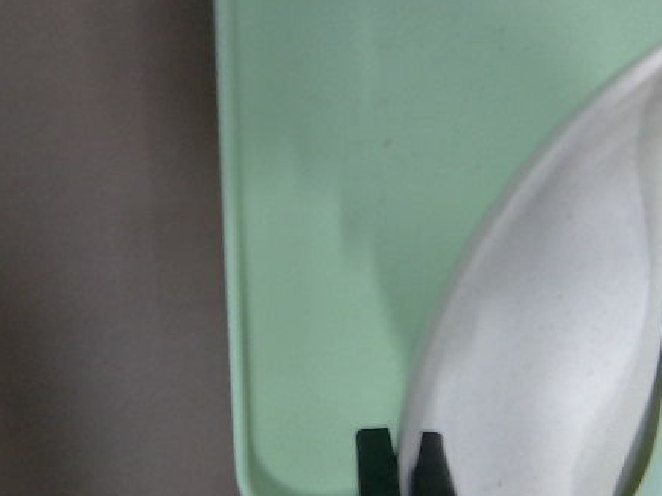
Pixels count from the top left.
pixel column 607, row 221 depth from viewpoint = 0.168 m
pixel column 34, row 437 observed depth = 0.215 m
sensor-to-pixel column 632, row 119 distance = 0.160 m
pixel column 607, row 221 to pixel column 597, row 11 straight line = 0.100 m
far object pixel column 142, row 130 vs pixel column 597, row 11 = pixel column 597, row 11
distance between pixel column 142, row 130 and pixel column 34, row 437 = 0.098 m
true distance pixel column 122, row 394 to pixel column 15, row 61 = 0.102 m
